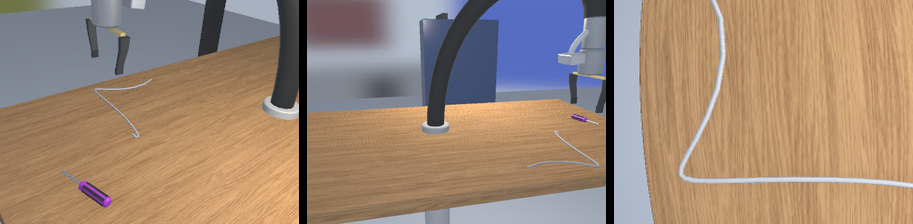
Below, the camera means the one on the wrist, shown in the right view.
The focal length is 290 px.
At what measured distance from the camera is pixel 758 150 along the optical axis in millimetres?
232

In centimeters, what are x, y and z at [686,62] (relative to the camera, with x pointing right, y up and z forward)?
(-6.7, 4.4, 24.3)

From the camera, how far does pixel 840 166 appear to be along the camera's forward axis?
0.223 metres

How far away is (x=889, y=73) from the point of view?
0.222m

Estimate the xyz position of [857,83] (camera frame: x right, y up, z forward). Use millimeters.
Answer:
(75, 25, 225)

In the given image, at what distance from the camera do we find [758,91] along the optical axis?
0.234 meters

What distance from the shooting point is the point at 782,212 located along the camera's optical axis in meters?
0.226

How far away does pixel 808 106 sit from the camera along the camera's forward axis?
229mm

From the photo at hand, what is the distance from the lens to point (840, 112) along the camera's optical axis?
0.225 metres

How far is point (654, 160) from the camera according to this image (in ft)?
0.794

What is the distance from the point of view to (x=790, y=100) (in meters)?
0.231
